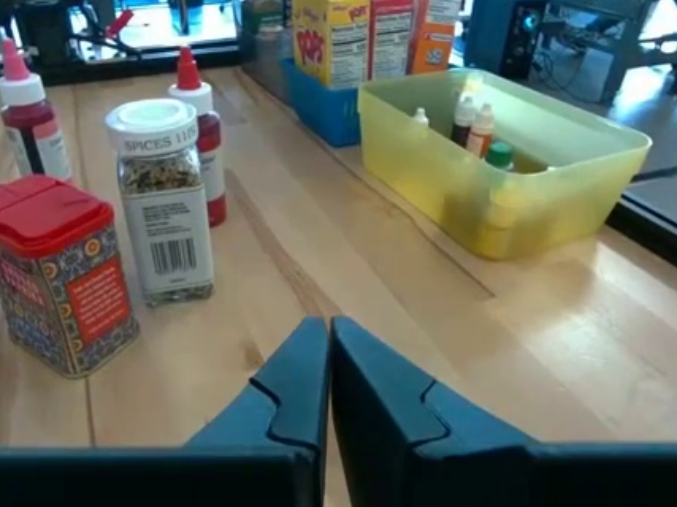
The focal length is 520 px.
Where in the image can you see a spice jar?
[160,205]

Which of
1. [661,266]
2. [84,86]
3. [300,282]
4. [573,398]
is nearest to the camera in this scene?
[573,398]

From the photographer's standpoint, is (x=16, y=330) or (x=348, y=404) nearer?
(x=348, y=404)

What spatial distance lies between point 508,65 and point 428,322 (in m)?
2.95

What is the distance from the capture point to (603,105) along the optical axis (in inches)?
112.73

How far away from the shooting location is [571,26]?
10.299ft

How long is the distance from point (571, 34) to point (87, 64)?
10.485ft

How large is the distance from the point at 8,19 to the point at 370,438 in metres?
0.68

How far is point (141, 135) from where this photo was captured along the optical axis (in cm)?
23.4

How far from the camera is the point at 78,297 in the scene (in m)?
0.23

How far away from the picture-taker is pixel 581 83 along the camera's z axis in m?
3.04

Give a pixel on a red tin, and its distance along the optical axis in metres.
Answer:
(49, 292), 0.213 metres

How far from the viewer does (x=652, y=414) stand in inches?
9.96

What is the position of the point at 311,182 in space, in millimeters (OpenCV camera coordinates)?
(-23, -57, 423)

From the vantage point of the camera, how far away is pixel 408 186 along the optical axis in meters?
0.40

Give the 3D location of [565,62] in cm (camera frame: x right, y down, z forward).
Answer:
(131.0, -111.3, 314.7)

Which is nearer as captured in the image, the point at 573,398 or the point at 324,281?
the point at 573,398

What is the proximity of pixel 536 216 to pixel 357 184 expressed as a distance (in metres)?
0.14

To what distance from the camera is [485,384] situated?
261 mm
